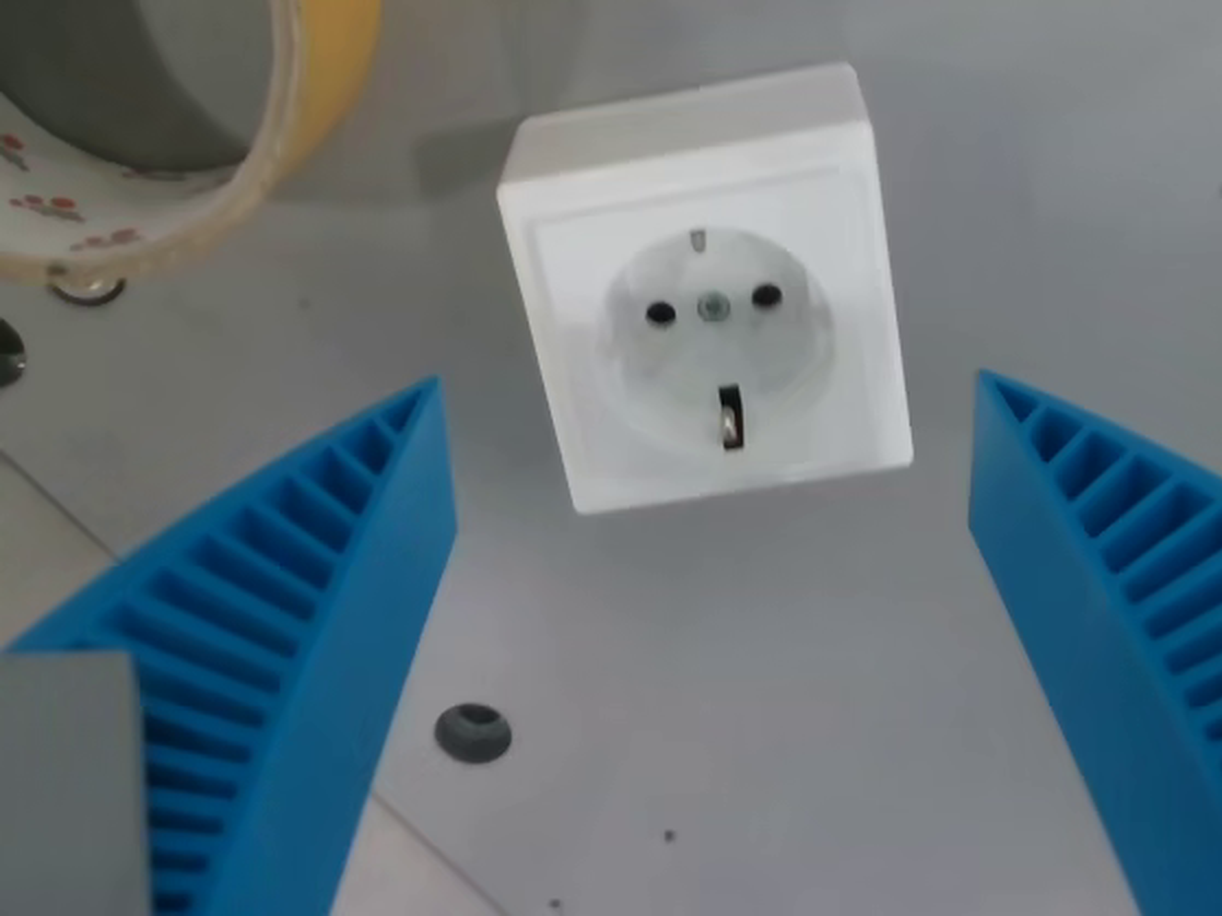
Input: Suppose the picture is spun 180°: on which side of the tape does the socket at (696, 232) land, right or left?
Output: Left
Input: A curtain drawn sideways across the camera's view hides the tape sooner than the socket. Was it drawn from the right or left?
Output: Left
